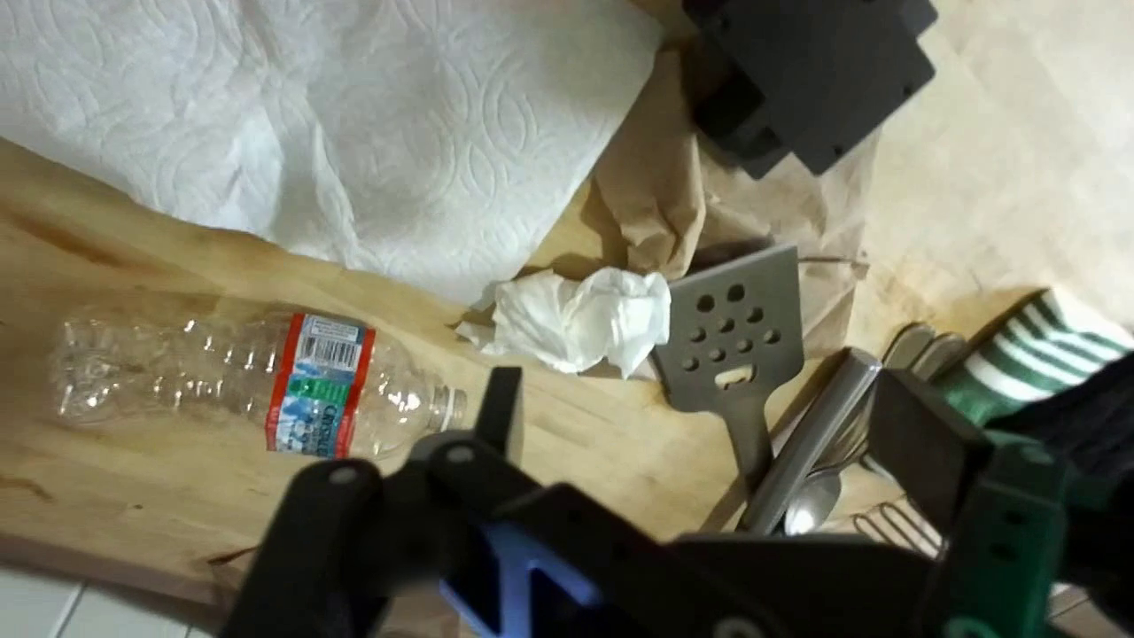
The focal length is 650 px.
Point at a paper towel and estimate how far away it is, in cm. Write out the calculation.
Position in the image: (354, 133)
Endpoints: (34, 152), (601, 152)
Size in the image = 601 − 34 = 567 px
Actual size ≈ 24.2 cm
Depth = focal length × actual size / size in the image = 650 × 24.2 / 567 = 27.7 cm
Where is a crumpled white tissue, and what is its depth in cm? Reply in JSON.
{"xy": [580, 320], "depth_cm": 32.8}
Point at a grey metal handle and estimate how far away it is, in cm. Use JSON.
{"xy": [815, 434], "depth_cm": 42.7}
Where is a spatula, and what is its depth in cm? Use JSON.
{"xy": [726, 331], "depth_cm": 37.3}
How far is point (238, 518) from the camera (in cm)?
43.2
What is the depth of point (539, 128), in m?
0.291
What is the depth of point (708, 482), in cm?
47.5
